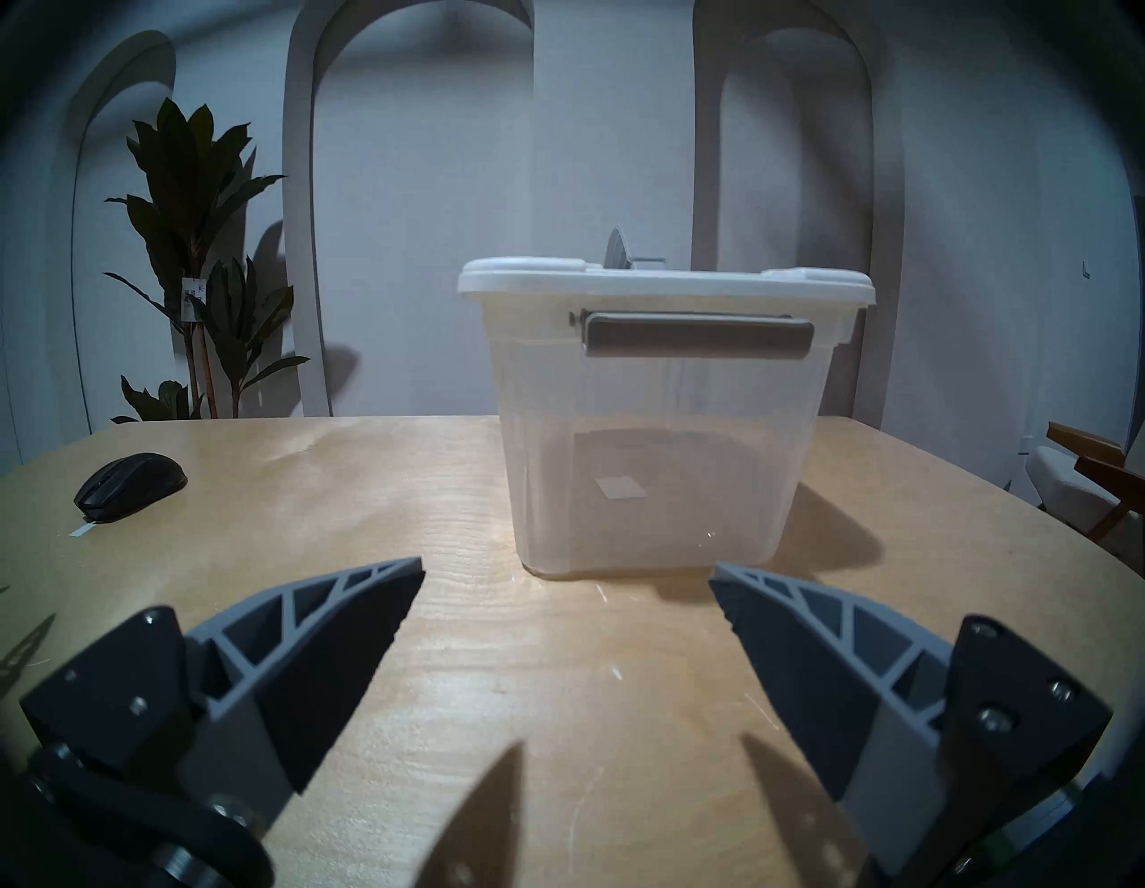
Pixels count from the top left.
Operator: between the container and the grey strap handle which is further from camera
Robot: the container
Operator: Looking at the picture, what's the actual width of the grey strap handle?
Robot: 1.8 centimetres
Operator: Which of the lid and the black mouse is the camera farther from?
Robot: the black mouse
